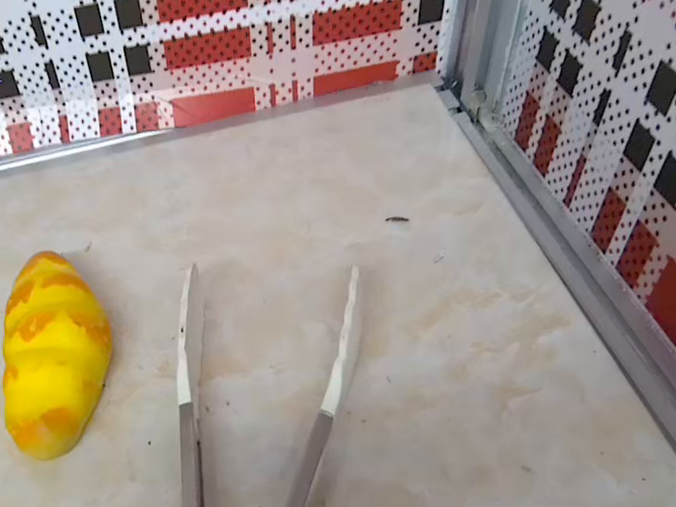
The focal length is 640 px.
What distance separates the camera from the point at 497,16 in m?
0.53

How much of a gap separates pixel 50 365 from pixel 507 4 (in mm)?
399

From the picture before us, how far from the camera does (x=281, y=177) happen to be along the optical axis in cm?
44.8

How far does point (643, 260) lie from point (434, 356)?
0.16m

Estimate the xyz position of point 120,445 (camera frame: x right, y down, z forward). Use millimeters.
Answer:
(-109, 91, 299)

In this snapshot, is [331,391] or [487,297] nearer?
[331,391]

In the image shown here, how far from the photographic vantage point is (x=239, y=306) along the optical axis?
1.203ft

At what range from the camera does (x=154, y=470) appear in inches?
11.48

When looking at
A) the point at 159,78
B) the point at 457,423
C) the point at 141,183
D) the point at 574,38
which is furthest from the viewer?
the point at 159,78

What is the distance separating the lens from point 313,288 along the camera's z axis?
379 mm

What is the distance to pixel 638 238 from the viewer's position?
43.8cm

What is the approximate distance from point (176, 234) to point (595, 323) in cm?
24.0

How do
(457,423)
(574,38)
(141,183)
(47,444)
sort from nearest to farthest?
(47,444), (457,423), (141,183), (574,38)

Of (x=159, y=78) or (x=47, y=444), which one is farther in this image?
(x=159, y=78)

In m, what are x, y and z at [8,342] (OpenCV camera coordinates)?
(-0.171, 0.042, 0.302)

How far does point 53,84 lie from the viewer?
496 millimetres

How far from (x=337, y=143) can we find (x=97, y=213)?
6.79 inches

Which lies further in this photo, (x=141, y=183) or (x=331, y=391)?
(x=141, y=183)

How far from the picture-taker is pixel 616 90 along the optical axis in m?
0.44

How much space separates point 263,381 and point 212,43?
281 mm

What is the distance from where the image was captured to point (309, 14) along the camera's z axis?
1.690 feet

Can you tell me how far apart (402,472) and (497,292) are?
0.12 m

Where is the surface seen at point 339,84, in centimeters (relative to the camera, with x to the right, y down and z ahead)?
(-0.5, -12.3, 55.0)
